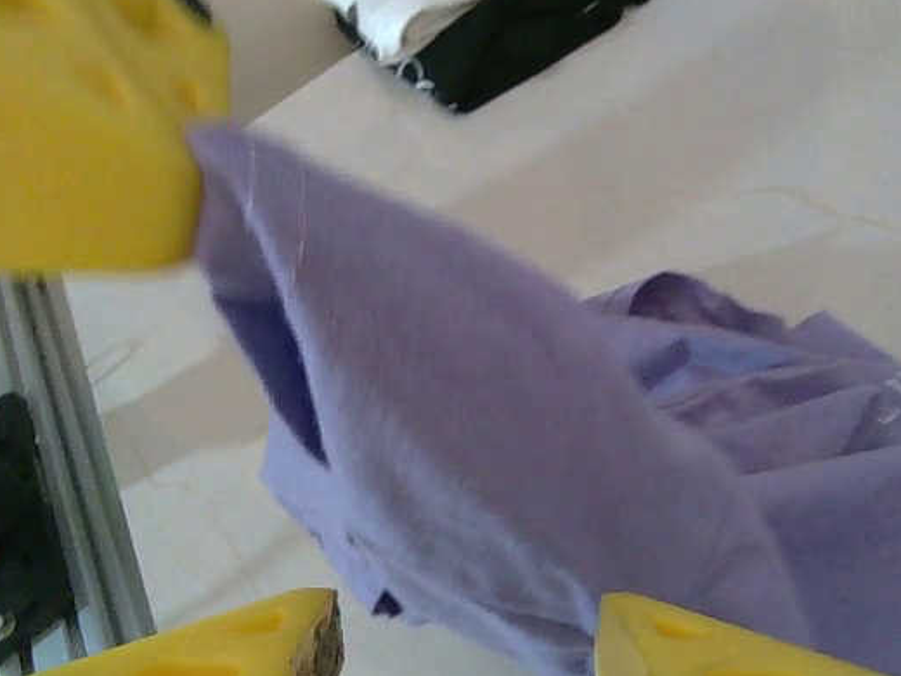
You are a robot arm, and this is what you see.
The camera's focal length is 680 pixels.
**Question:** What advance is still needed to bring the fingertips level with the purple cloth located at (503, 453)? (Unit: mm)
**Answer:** About 19 mm along the axis.

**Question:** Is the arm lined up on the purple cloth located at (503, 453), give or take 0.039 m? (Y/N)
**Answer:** Y.

